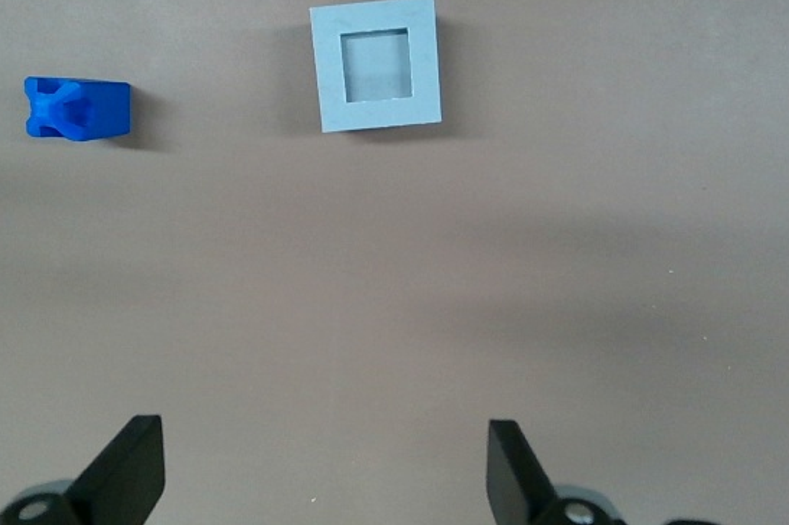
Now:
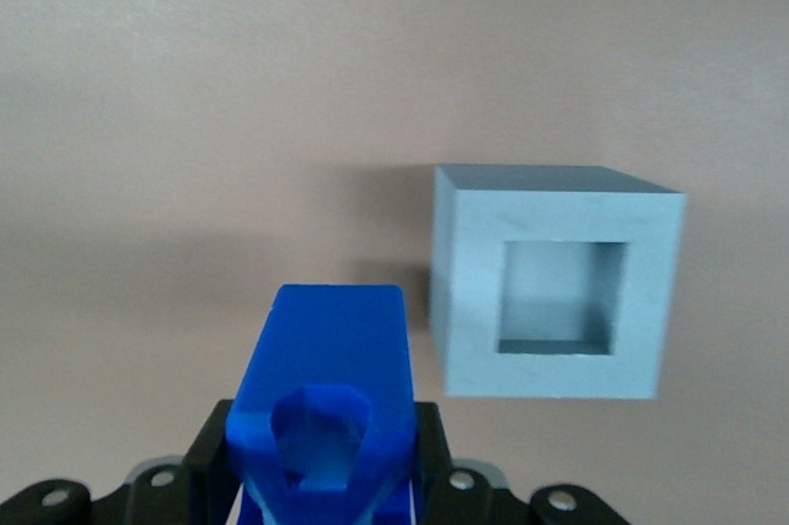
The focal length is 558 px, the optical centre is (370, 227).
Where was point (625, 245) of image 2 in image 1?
[407, 30]
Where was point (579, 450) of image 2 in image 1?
[444, 205]
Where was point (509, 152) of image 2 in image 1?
hidden
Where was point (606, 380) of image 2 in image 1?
[412, 112]
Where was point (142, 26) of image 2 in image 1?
out of view
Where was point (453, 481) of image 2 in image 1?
on the gripper
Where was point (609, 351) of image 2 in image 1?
[411, 94]
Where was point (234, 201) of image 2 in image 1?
[204, 61]
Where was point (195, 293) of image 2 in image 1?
[187, 124]
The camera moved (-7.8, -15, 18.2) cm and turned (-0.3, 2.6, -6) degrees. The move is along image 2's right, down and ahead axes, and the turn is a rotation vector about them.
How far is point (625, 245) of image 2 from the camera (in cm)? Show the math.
Match in image 1: (407, 30)
Lens distortion: small
Corrected for the turn = (407, 30) rotated by (0.3, -2.6, 6) degrees = (402, 31)
Disparity in x = 402 - 625 = -223 px
Pixels from centre = 402 - 370 = 32 px
Depth = (focal length * move right - pixels from centre * move ahead) / disparity = (558 * (-7.8) - 32 * 18.2) / (-223) = (-4352.4 - 582.4) / (-223) = -4934.8 / (-223) = 22.1 cm
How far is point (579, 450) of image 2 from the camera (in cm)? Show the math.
Match in image 1: (444, 205)
Lens distortion: small
Corrected for the turn = (444, 205) rotated by (0.3, -2.6, 6) degrees = (420, 209)
Disparity in y = 209 - 450 = -241 px
Pixels from centre = 209 - 227 = -18 px
Depth = (focal length * move down - pixels from centre * move ahead) / disparity = (558 * (-15) - (-18) * 18.2) / (-241) = (-8370 - (-327.6)) / (-241) = -8042.4 / (-241) = 33.4 cm
